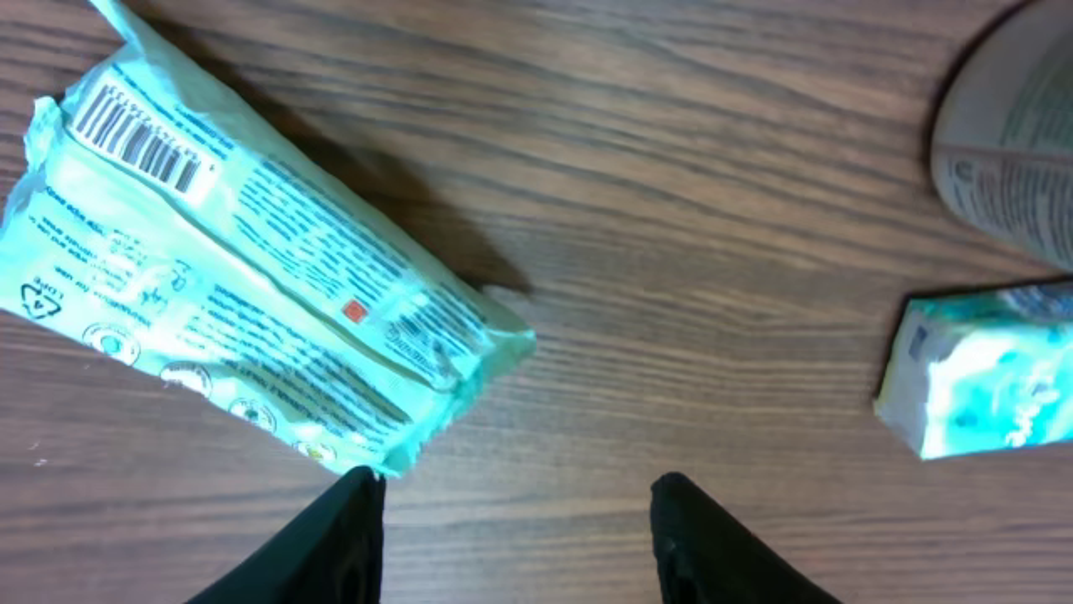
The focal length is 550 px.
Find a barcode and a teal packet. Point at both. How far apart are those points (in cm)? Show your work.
Barcode: pixel (118, 128), depth ≈ 11.0 cm
Teal packet: pixel (198, 257), depth ≈ 12.6 cm
Difference across the image ≈ 2.6 cm
Depth difference = 12.6 − 11.0 = 1.6 cm
Total distance = √(difference across the image² + depth difference²) = √(2.6² + 1.6²) = 3.1 cm
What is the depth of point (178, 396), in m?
0.172
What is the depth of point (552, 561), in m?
0.230
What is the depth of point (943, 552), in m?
0.257
